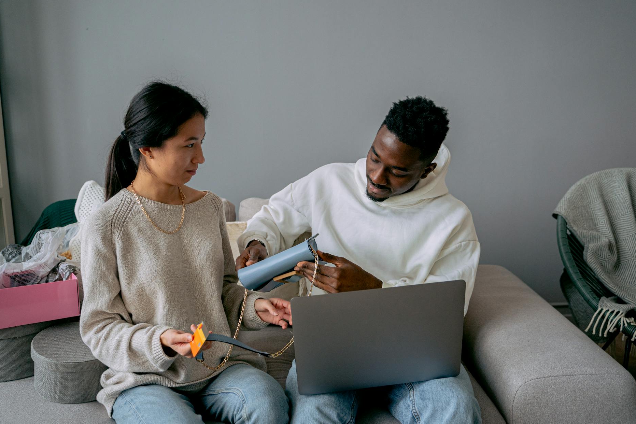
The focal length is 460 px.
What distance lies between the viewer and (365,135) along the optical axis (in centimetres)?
240

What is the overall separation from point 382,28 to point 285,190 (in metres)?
1.19

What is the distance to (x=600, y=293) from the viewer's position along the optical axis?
1766mm

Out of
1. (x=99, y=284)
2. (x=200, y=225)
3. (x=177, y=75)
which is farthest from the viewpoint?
(x=177, y=75)

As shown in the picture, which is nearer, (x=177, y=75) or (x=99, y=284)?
(x=99, y=284)

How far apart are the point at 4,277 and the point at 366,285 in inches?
38.3

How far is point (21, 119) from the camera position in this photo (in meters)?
2.25

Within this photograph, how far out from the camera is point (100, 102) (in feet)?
7.39

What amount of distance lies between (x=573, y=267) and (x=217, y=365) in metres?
1.38

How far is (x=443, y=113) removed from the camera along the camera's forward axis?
4.52 feet

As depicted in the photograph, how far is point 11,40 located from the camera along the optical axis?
218cm

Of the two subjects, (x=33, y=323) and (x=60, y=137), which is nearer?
(x=33, y=323)

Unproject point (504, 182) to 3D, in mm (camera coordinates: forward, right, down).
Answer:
(2528, 1028, -161)

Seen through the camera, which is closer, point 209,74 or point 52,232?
point 52,232

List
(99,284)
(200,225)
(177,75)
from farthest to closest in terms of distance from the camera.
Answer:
1. (177,75)
2. (200,225)
3. (99,284)

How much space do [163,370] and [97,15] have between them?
1860 mm

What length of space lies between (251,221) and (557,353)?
96 centimetres

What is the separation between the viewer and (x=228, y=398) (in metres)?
1.11

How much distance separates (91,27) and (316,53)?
3.53ft

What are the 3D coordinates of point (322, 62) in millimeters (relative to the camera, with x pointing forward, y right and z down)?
(2320, 24, -753)

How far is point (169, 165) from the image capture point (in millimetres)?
1092

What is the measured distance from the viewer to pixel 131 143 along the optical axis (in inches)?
43.8

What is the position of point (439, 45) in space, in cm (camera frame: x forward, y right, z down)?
(236, 63, -86)
